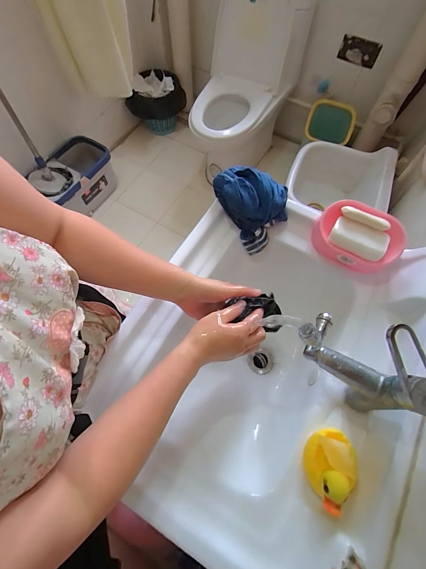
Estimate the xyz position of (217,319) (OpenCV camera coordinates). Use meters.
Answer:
(0.007, 0.051, 0.393)

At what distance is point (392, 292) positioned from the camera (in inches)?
20.61

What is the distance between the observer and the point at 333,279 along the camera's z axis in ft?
1.901

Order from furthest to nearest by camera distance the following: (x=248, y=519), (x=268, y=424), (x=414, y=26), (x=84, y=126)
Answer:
1. (x=84, y=126)
2. (x=414, y=26)
3. (x=268, y=424)
4. (x=248, y=519)

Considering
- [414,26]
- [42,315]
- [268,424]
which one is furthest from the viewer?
[414,26]

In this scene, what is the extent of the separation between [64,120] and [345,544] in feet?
6.122

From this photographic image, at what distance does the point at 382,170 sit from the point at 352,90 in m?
0.678

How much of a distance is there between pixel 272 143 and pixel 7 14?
1.458 meters

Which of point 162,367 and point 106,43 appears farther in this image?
point 106,43

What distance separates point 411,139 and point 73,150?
1.848m

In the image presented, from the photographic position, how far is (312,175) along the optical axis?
1.293m

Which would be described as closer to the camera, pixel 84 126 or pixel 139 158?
pixel 84 126

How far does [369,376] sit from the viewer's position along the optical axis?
0.371 m

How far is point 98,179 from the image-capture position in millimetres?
1455

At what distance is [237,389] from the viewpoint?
58.5cm

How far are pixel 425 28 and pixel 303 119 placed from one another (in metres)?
0.607

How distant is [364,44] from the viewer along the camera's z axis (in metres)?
1.266

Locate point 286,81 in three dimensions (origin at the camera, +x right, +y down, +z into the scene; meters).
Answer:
(0.372, -1.025, 1.369)

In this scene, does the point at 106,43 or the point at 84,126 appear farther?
the point at 84,126

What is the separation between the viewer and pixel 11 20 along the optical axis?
1.099 metres

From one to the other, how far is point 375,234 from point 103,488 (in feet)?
1.845

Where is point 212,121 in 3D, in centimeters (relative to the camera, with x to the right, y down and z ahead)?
(-0.4, -91.5, 152.1)

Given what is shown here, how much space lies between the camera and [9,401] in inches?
6.82
